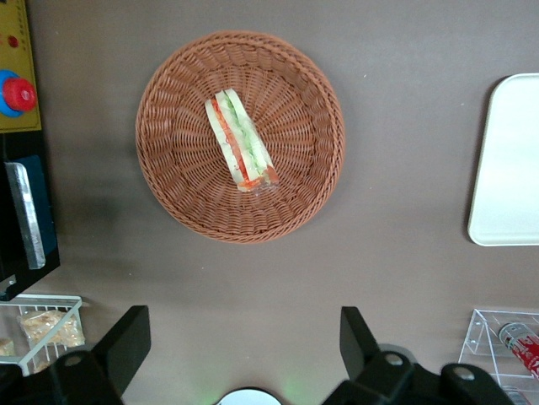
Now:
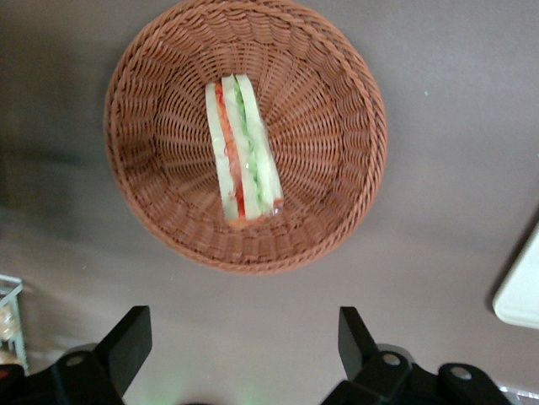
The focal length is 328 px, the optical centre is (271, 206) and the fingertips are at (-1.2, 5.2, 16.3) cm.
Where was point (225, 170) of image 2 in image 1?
[229, 152]
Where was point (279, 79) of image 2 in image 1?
[256, 87]
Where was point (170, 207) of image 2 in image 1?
[193, 202]
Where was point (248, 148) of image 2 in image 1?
[242, 134]
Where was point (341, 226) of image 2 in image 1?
[324, 186]
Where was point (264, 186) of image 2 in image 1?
[258, 156]
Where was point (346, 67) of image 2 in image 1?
[299, 66]
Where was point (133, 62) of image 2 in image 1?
[152, 95]
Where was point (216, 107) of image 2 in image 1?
[215, 114]
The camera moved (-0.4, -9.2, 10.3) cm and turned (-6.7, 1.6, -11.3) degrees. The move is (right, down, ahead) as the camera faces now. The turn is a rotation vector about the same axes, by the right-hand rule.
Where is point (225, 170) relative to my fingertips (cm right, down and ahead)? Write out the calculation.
Same point in image 1: (229, 152)
Lens distortion: small
With the camera's turn undone = (229, 152) rotated by (6.7, -1.6, 11.3) degrees = (234, 103)
Shift in y = 103 − 170 = -67 px
Pixels from centre = 103 − 206 = -103 px
Depth = (focal length × move down − pixels from centre × move ahead) / shift = (328 × (-9.2) − (-103) × 10.3) / (-67) = (-3017.6 − (-1060.9)) / (-67) = -1956.7 / (-67) = 29.2 cm
Right of the camera = (x − centre x) × depth / focal length = (225 − 271) × 29.2 / 328 = -4.1 cm
Down from the camera = (y − centre y) × depth / focal length = (170 − 206) × 29.2 / 328 = -3.2 cm
Offset = (right, down, depth) − fingertips = (-4.1, -3.2, 29.2) − (-1.2, 5.2, 16.3) = (-2.9, -8.4, 12.9) cm
Between the fingers? no
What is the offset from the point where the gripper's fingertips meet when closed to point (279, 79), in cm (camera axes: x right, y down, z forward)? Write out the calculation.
Same point in image 1: (256, 87)
Lens distortion: small
With the camera's turn undone = (256, 87) rotated by (6.7, -1.6, 11.3) degrees = (275, 40)
Shift in y = 40 − 79 = -39 px
Pixels from centre = 40 − 206 = -166 px
Depth = (focal length × move down − pixels from centre × move ahead) / shift = (328 × (-9.2) − (-166) × 10.3) / (-39) = (-3017.6 − (-1709.8)) / (-39) = -1307.8 / (-39) = 33.5 cm
Right of the camera = (x − centre x) × depth / focal length = (279 − 271) × 33.5 / 328 = 0.8 cm
Down from the camera = (y − centre y) × depth / focal length = (79 − 206) × 33.5 / 328 = -13.0 cm
Offset = (right, down, depth) − fingertips = (0.8, -13.0, 33.5) − (-1.2, 5.2, 16.3) = (2.0, -18.2, 17.2) cm
Between the fingers? no
